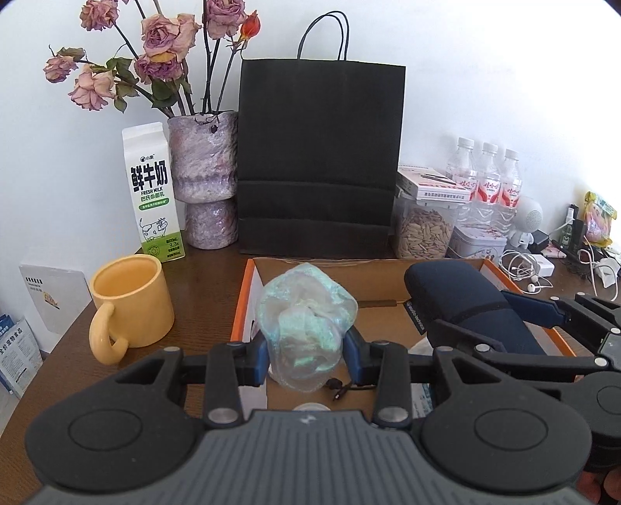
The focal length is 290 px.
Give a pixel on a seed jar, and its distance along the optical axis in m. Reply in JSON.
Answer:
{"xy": [425, 229], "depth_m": 0.464}

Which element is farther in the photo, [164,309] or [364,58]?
[364,58]

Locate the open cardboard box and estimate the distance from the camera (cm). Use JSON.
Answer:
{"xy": [243, 306], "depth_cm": 25.7}

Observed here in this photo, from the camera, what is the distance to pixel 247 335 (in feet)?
0.806

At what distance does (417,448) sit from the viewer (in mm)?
48

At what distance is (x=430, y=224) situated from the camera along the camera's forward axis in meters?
0.463

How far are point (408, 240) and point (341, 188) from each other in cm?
14.6

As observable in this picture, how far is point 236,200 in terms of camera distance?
49.8 centimetres

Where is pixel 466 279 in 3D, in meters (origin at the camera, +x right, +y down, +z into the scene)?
(0.112, 0.014, 0.186)

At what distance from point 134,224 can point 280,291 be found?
2.040 feet

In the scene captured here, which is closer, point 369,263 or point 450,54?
point 369,263

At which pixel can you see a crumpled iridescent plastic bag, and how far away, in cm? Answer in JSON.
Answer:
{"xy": [305, 338], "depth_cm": 12.0}

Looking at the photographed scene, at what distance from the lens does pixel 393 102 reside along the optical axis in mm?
371

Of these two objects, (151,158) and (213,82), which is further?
(213,82)

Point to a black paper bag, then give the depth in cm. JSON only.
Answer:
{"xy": [318, 159], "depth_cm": 42.9}

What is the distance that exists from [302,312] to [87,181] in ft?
2.375

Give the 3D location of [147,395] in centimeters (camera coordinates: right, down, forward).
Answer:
(-4.1, 3.5, 6.0)

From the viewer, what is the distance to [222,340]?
317 mm

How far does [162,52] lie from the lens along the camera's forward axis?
259 mm

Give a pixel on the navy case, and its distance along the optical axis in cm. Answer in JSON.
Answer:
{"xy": [461, 306], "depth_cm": 16.5}

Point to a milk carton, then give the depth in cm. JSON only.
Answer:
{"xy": [153, 192], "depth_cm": 39.9}

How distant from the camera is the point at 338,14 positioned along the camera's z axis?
0.392 metres

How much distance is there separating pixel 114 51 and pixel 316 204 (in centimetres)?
57.1
